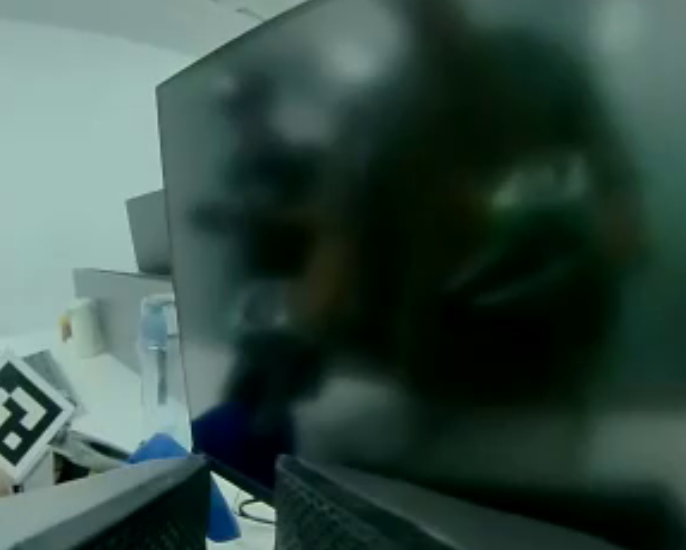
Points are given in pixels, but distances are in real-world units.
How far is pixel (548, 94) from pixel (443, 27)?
0.06 m
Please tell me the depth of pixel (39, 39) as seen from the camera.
1.41 m
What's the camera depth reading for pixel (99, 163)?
1.74 m
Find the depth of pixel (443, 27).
0.16 m
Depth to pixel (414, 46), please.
0.17 m
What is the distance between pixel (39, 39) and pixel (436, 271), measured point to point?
2.57 m
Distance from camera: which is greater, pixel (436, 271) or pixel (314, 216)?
Pixel (314, 216)
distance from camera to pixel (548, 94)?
0.14 m
